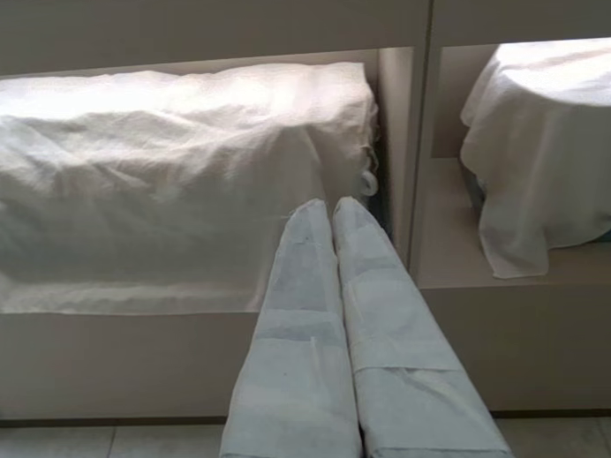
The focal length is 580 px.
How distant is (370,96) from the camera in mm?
889

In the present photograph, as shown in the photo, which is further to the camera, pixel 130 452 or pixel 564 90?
pixel 130 452

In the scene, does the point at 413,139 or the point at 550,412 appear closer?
the point at 413,139

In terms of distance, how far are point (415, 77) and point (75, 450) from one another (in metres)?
0.986

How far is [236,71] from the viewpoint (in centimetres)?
97.1

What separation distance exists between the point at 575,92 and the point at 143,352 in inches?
31.35

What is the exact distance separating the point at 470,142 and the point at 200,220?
17.36 inches

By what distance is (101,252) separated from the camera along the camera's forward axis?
36.15 inches

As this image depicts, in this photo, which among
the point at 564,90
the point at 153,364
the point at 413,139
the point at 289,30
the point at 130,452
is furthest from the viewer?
the point at 130,452

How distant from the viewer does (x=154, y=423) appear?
1.170 meters

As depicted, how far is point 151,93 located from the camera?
0.954 meters

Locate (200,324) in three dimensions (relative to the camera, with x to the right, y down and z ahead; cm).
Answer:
(-17.4, 15.9, 94.7)

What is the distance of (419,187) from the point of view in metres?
0.762

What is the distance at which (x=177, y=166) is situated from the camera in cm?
86.9

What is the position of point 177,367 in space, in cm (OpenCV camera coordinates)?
(-23.4, 25.3, 103.1)

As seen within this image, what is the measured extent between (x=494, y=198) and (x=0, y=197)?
0.791 meters

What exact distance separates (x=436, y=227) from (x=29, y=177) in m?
0.668

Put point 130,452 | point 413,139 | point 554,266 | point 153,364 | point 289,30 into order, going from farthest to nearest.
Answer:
point 130,452 → point 153,364 → point 554,266 → point 413,139 → point 289,30

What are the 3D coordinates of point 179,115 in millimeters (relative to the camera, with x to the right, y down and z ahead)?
(-201, -181, 917)

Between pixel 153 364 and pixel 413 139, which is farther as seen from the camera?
pixel 153 364

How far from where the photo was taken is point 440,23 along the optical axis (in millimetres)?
615

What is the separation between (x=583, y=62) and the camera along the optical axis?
0.862m

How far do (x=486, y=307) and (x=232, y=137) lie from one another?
18.86 inches
